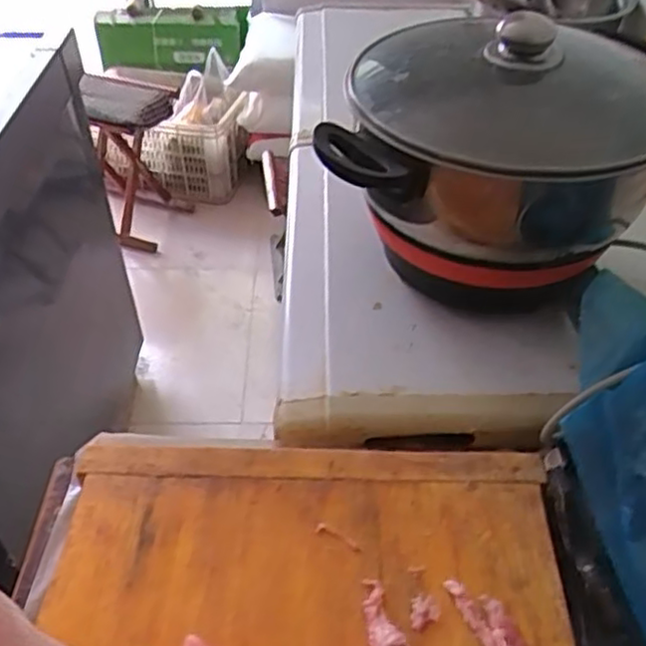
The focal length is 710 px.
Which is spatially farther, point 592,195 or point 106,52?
point 106,52

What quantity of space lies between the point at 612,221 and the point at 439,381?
0.217m

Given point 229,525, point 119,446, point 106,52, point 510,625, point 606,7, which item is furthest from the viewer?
point 106,52

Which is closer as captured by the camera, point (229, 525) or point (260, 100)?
point (229, 525)

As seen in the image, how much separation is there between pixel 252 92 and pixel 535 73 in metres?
1.880

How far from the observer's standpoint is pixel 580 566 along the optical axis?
47.1 centimetres

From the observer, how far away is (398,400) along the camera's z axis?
0.620 m

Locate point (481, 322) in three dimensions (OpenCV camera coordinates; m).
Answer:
(0.162, -0.001, 0.720)

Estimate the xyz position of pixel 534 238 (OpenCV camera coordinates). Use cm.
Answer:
(18.7, -7.5, 62.4)

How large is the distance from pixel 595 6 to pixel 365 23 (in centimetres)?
40.1

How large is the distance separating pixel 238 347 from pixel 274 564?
5.015ft

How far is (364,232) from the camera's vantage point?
2.961 feet

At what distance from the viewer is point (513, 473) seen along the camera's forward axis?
0.548 metres

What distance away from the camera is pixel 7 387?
199.4cm

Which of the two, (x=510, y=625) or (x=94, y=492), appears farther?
(x=94, y=492)

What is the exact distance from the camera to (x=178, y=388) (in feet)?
7.013

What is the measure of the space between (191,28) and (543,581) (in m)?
2.356

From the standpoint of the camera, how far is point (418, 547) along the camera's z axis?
1.653 feet

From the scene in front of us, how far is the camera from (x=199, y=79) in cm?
235.0

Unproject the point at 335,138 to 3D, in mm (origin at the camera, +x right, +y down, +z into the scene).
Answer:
(11, -150, 583)

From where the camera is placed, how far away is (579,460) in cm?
48.3

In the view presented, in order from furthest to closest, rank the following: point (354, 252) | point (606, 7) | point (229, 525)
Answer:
point (606, 7) > point (354, 252) > point (229, 525)

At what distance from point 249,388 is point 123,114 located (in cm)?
82.1
